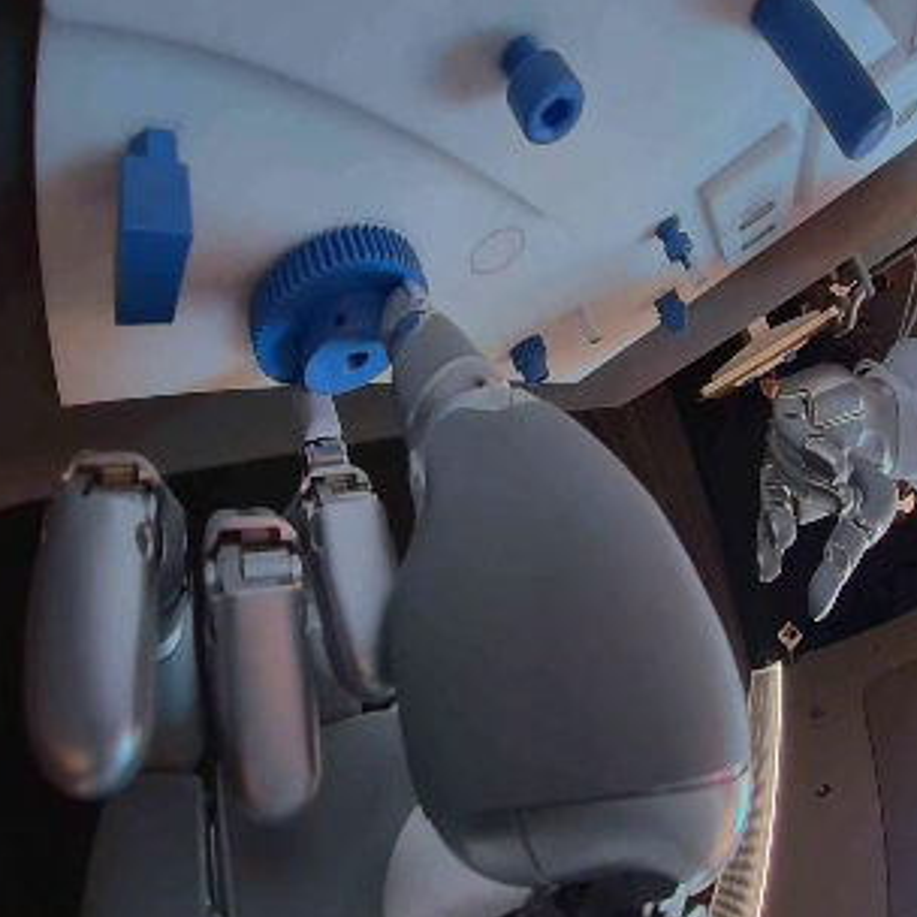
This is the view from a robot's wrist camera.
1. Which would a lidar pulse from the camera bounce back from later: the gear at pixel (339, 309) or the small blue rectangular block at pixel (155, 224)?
the gear
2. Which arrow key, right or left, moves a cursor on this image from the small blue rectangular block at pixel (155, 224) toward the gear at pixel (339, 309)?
right
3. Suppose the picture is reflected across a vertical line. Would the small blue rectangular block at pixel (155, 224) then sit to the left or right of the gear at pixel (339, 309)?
right
